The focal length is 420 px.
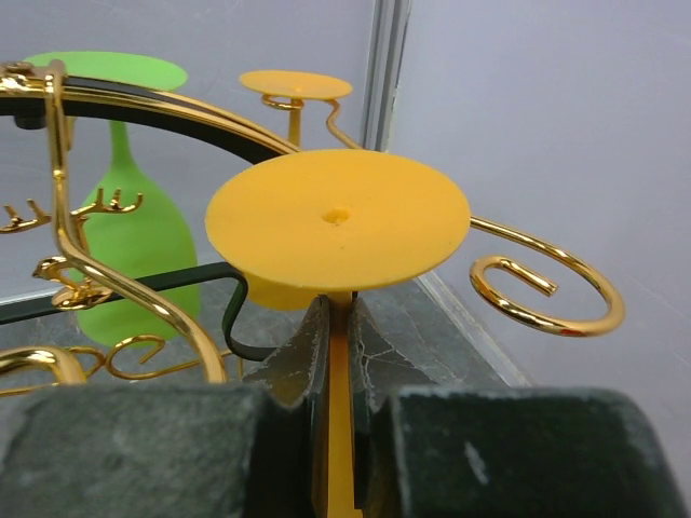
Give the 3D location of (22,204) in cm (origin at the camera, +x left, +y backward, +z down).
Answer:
(35.8, -46.2, -6.2)

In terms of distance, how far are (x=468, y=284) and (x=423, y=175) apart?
1.169 feet

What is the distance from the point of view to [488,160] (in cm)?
41.1

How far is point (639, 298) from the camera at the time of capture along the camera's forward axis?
11.38 inches

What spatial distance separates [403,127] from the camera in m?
0.554

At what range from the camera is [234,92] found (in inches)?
19.45

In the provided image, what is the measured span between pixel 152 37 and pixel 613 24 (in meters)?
0.412

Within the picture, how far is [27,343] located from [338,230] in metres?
0.430

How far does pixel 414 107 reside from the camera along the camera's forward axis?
0.522 meters

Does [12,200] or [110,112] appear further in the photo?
[12,200]

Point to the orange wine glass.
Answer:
(338, 222)

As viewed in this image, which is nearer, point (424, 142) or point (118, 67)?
point (118, 67)

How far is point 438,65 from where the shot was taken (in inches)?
18.30

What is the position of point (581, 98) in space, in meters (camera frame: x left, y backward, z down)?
(-0.175, -0.309, -0.120)

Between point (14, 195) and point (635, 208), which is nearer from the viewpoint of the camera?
point (635, 208)

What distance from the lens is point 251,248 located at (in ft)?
0.349

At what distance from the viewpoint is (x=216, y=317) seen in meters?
0.450

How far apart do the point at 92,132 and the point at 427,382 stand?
50.1 centimetres
